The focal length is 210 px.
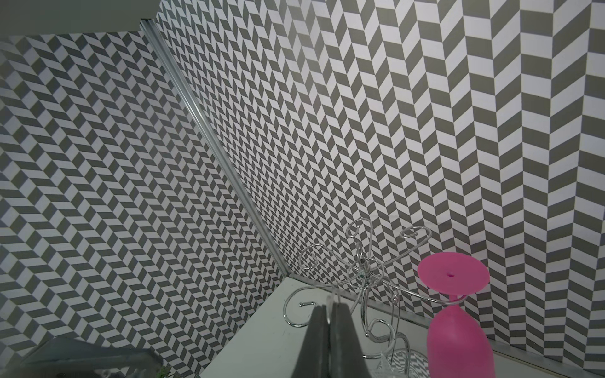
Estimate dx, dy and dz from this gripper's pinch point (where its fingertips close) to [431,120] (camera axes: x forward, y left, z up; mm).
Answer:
(210, -172, 149)

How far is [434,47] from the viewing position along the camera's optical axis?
0.869ft

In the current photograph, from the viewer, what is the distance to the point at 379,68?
31.6cm

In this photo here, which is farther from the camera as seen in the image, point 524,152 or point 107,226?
point 107,226

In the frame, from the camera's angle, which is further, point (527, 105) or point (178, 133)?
point (178, 133)

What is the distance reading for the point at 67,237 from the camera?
518 millimetres

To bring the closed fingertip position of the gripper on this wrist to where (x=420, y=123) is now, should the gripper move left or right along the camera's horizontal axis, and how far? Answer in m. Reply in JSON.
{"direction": "right", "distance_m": 0.162}

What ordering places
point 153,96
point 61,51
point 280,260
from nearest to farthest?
point 61,51, point 153,96, point 280,260

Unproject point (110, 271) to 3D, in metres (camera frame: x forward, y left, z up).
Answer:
(0.576, 0.542, -0.199)

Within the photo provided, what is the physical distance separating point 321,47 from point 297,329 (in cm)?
71.0

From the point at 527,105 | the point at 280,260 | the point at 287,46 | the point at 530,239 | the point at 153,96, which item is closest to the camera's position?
the point at 527,105

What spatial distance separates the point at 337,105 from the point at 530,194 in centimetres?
30.6

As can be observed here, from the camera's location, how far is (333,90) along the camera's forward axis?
379 millimetres

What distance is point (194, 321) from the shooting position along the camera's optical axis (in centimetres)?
73.5

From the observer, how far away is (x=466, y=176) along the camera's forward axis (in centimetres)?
31.5

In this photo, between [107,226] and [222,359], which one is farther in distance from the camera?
[222,359]

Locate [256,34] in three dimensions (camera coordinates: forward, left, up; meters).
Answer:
(0.420, 0.103, 0.294)

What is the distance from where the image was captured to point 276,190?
0.680m

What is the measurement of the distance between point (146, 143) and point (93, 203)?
7.86 inches

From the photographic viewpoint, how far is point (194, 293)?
2.411 ft

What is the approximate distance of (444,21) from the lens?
9.76 inches

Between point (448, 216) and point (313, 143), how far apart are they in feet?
0.954

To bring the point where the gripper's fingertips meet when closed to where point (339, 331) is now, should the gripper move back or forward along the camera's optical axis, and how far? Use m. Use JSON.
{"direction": "back", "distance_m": 0.022}

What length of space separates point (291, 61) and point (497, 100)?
326 mm

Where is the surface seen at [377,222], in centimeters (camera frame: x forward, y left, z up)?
(47.6, -15.4, -6.1)

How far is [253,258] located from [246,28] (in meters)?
0.741

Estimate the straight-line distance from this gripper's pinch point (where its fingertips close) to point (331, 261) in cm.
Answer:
61.1
